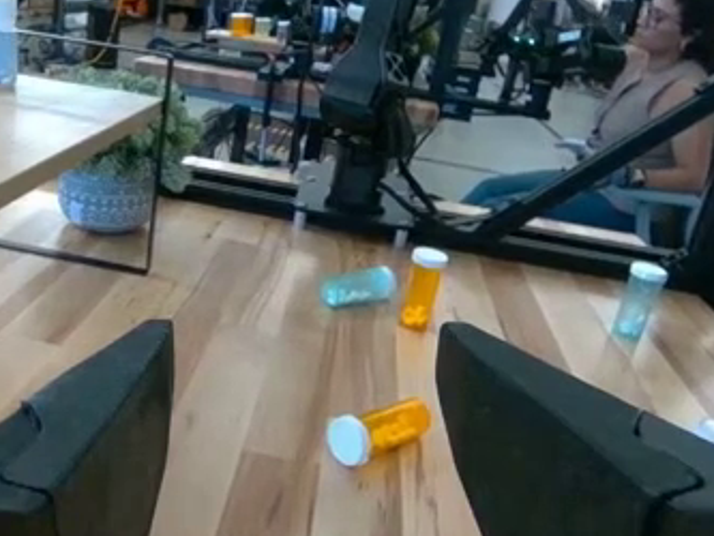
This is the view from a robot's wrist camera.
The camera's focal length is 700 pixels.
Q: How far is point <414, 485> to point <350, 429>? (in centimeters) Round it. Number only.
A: 5
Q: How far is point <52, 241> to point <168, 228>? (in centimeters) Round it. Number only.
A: 12
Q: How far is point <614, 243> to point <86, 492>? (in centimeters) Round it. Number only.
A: 82
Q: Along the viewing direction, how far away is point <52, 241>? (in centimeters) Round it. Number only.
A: 58
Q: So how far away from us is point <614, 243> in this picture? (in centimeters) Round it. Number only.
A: 82
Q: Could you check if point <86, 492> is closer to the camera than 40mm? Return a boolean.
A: false
